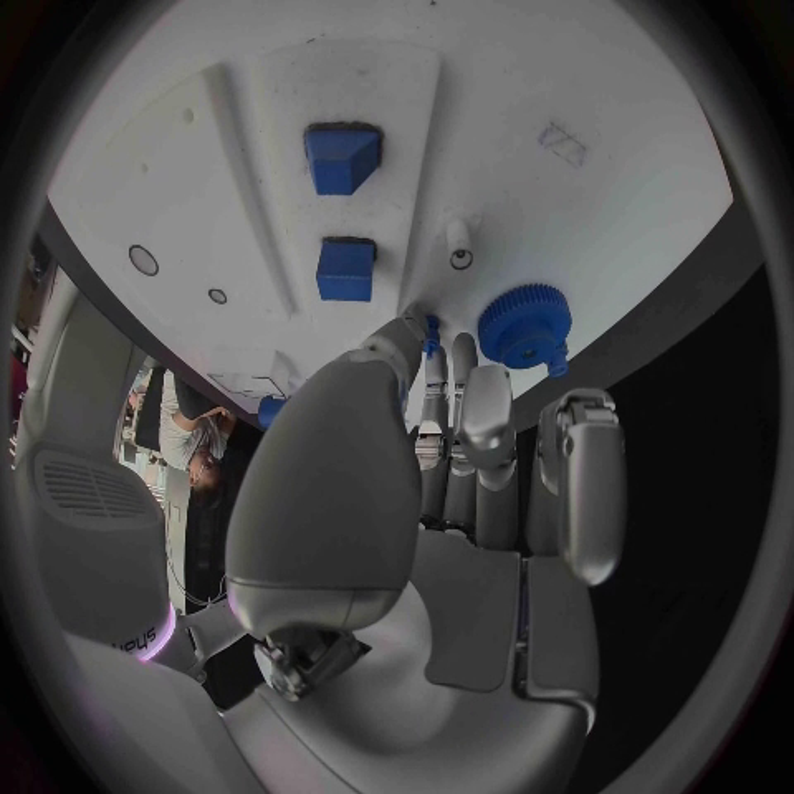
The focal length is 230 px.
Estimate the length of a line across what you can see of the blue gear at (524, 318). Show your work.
True size ≈ 4.6 cm
Edge pixels: (521, 367), (527, 285)
Size in the image = √((527 − 521)² + (367 − 285)²) = 82 px
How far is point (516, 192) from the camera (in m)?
0.07
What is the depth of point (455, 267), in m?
0.08
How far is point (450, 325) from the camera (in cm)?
14.3
